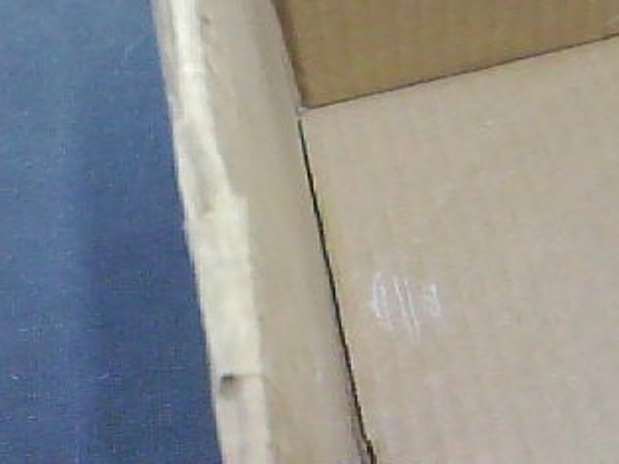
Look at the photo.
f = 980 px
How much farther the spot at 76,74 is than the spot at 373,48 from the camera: 0.262 meters.
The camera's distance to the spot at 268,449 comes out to 0.099 meters.
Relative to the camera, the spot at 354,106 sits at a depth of 0.335 meters.
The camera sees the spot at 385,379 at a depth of 0.293 meters.
